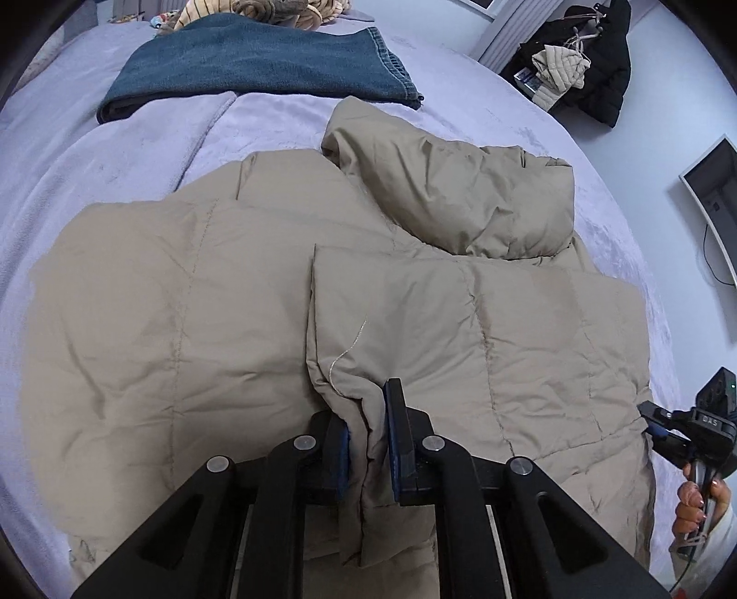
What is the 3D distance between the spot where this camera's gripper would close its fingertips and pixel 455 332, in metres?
0.05

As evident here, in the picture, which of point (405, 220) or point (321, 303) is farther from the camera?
point (405, 220)

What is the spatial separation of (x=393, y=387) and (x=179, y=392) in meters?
0.08

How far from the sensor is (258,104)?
8.77 inches

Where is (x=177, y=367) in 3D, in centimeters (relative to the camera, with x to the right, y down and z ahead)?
(-7.5, 2.1, 9.1)

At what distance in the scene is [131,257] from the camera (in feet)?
0.31

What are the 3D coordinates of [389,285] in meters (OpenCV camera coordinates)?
(0.009, -0.013, 0.133)

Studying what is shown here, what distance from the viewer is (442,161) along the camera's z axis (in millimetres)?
169

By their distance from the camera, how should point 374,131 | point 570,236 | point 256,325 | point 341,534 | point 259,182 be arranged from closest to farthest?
point 341,534 < point 256,325 < point 259,182 < point 374,131 < point 570,236

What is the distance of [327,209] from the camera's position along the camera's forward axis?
14.9 centimetres

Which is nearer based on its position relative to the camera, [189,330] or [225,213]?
[189,330]

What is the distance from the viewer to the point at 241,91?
0.735 feet

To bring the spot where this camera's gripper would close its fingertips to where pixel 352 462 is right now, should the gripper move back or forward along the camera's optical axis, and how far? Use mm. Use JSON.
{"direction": "back", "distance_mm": 41}

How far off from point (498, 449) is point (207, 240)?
16.9cm

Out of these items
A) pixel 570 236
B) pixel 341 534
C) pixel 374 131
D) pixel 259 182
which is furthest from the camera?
pixel 570 236

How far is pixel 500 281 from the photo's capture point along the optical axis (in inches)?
6.32

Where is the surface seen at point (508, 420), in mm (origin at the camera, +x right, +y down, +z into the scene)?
(70, 53, 124)

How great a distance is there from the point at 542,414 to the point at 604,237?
0.48 m

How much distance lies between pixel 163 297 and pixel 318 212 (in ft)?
0.30

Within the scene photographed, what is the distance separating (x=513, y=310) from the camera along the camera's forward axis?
0.15m

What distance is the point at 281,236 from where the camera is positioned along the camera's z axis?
5.06 inches

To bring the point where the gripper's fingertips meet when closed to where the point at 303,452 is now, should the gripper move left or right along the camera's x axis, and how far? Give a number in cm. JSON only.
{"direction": "left", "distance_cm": 1.8}

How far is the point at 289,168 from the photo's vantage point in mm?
154

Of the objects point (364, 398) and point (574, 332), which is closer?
point (364, 398)

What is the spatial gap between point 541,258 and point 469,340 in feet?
0.44

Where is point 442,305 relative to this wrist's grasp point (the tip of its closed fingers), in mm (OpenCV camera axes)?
(37, -39, 11)

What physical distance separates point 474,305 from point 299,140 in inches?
8.05
